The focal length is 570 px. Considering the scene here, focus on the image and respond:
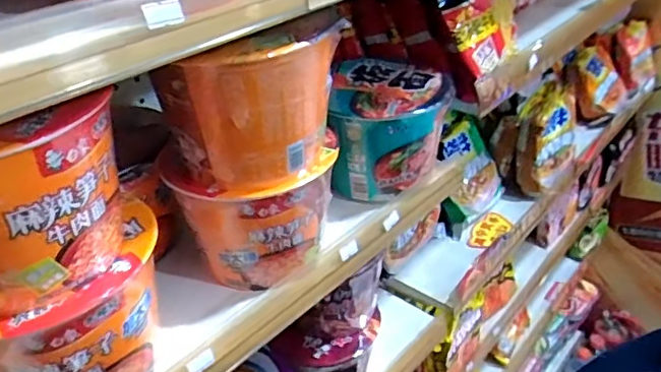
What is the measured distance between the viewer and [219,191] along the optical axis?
16.87 inches

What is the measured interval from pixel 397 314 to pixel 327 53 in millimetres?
506

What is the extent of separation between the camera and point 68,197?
12.21 inches

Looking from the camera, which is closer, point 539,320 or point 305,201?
point 305,201

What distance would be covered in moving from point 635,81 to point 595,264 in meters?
0.535

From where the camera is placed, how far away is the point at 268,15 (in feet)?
1.095

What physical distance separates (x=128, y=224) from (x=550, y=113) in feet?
2.304

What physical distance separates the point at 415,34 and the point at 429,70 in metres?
0.041

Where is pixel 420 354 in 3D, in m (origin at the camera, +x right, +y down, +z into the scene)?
(0.115, 0.215, 0.732)

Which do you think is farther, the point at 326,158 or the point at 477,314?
the point at 477,314

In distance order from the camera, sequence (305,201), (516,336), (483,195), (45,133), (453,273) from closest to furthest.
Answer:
(45,133)
(305,201)
(453,273)
(483,195)
(516,336)

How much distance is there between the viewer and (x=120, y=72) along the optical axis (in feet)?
0.923

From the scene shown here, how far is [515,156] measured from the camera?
35.44 inches

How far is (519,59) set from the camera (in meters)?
0.633

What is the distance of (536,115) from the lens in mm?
877

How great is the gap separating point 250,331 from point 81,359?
13.8cm

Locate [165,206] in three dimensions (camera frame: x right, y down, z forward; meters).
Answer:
(-0.146, 0.018, 0.508)

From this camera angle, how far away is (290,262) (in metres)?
0.485

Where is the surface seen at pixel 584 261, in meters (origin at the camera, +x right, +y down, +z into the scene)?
(0.629, 0.188, 1.423)

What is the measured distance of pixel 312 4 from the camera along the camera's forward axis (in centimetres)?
35.7

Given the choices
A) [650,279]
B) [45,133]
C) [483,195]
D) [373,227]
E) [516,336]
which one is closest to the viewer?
[45,133]

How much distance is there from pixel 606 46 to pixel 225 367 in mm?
980

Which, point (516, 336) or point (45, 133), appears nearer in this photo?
point (45, 133)
